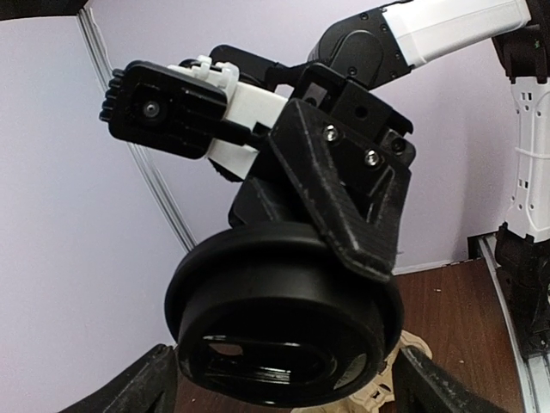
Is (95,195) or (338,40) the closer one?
(338,40)

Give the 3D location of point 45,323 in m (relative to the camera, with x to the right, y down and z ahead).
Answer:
(-0.473, 0.214, 0.413)

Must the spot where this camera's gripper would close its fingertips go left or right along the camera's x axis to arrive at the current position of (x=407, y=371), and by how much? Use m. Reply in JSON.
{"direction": "right", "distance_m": 0.042}

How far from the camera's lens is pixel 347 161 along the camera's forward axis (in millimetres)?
116

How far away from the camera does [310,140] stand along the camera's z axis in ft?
0.320

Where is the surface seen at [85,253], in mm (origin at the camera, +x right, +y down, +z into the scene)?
(-439, 85, 538)

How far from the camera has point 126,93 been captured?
10.2 centimetres

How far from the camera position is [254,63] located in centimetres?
19.5

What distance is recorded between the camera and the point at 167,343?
2.161 ft

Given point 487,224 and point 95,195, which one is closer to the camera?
point 487,224

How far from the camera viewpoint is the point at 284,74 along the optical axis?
0.639ft

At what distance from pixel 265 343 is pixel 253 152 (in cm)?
10.2

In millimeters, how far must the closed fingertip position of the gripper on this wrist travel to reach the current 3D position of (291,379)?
10

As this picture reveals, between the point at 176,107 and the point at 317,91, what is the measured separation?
70 millimetres

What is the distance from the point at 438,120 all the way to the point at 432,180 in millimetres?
118

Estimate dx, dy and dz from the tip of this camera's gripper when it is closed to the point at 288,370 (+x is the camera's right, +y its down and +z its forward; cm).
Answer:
(0.1, -0.4, -1.0)

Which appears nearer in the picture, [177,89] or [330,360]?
[330,360]

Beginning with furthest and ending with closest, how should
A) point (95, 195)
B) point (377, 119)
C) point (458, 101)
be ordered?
1. point (95, 195)
2. point (458, 101)
3. point (377, 119)

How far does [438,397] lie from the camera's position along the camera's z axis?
0.062 m

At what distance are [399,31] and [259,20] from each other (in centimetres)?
42.5

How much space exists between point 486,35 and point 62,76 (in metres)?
0.847

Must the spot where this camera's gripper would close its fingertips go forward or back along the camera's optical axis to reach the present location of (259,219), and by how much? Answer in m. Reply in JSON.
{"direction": "forward", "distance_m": 0.021}

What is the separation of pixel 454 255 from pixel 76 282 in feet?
2.727

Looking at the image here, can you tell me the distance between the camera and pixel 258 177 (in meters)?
0.132

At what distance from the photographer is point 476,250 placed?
545 mm

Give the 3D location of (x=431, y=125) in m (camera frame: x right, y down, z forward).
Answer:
(0.277, -0.167, 0.472)

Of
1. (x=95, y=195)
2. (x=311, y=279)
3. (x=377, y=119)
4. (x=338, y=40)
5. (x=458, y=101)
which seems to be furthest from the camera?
(x=95, y=195)
